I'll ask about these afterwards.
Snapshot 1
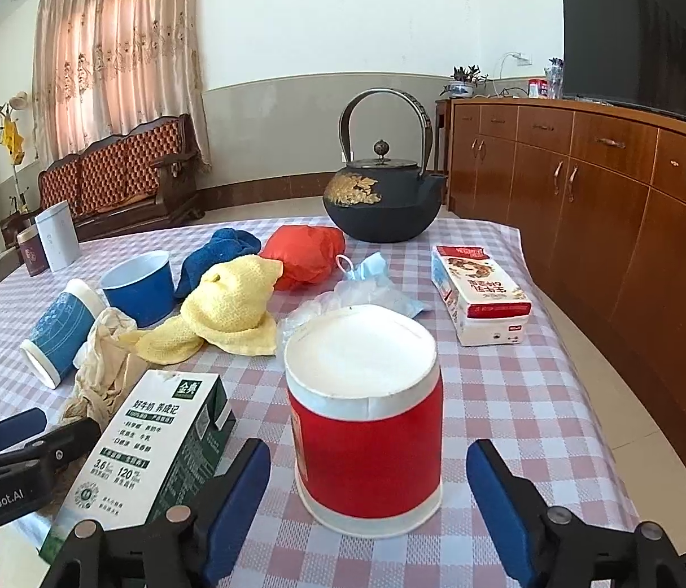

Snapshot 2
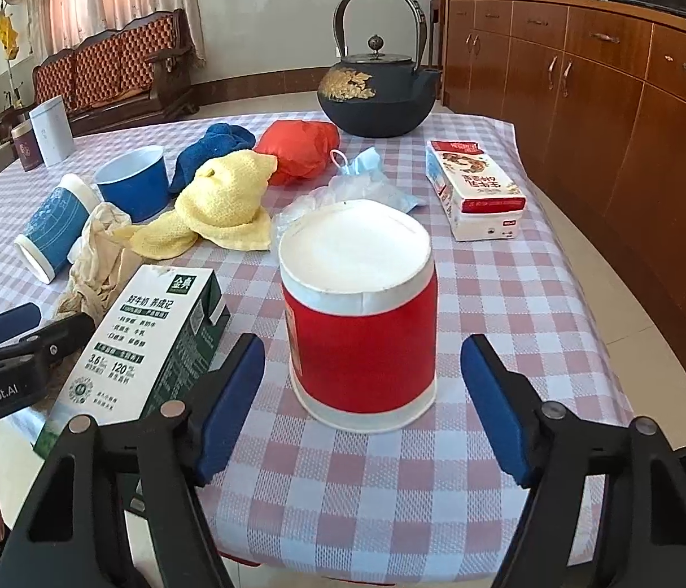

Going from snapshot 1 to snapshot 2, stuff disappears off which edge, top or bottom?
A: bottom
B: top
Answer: B
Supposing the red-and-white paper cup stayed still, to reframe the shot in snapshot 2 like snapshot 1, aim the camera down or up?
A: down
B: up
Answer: B
